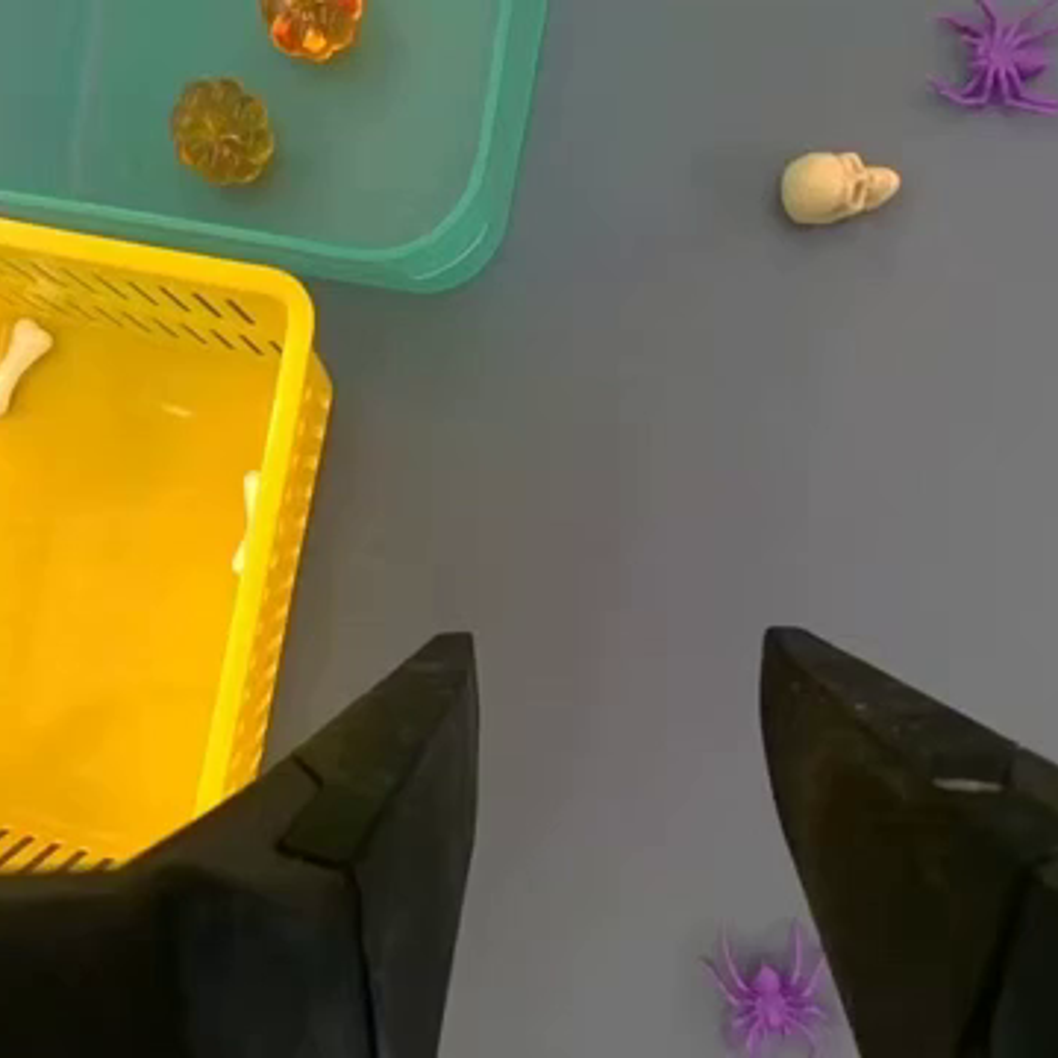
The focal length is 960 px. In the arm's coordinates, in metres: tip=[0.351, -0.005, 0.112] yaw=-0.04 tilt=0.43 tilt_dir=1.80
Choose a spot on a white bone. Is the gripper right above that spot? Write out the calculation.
White bone: pixel (7, 365)
Where the gripper would land: (625, 629)
Error right in the picture ≈ -0.150 m
Error up in the picture ≈ 0.064 m
Picture right, in the arm's axes = (cos(yaw), sin(yaw)) = (cos(-0.04), sin(-0.04)) = (0.999, -0.040)
Picture up, in the arm's axes = (-sin(yaw), cos(yaw)) = (0.040, 0.999)
Move = error right * picture right + error up * picture up = -0.150 * (0.999, -0.040) + 0.064 * (0.040, 0.999) = (-0.147, 0.070) m
Target = tip + move = (0.351, -0.005) + (-0.147, 0.070) = (0.204, 0.065) m
Distance to move = sqrt((-0.147)^2 + 0.070^2) = 0.163 m
Lined up (within 0.02 m)? 0.163 >= 0.02, so no
